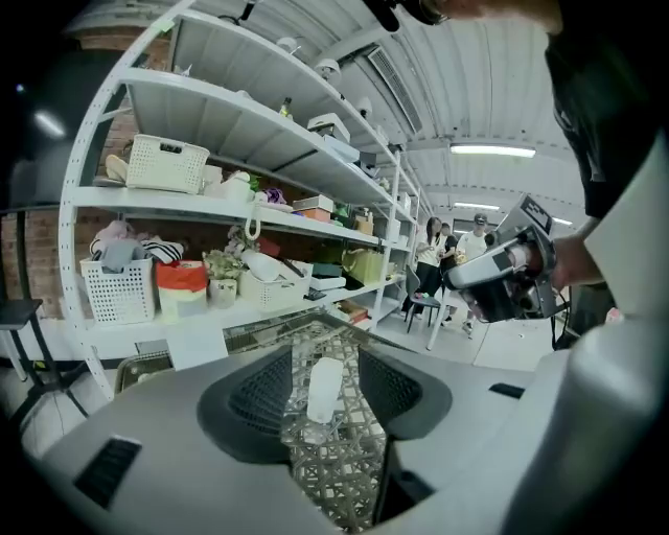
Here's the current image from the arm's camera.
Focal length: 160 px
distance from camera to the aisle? ~1.5 meters
